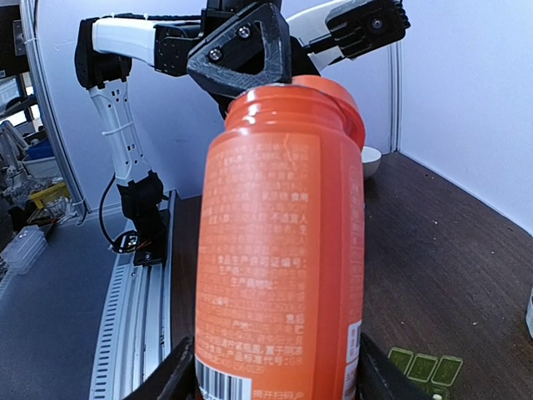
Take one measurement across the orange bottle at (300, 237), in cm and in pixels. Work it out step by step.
Real size ≈ 4.7 cm
Edge pixels: (199, 237), (363, 238)
Apparent size = √((363 - 199)² + (238 - 237)²) = 164 px
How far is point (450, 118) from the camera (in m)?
0.62
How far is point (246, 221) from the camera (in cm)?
7.0
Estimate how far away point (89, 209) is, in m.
0.72
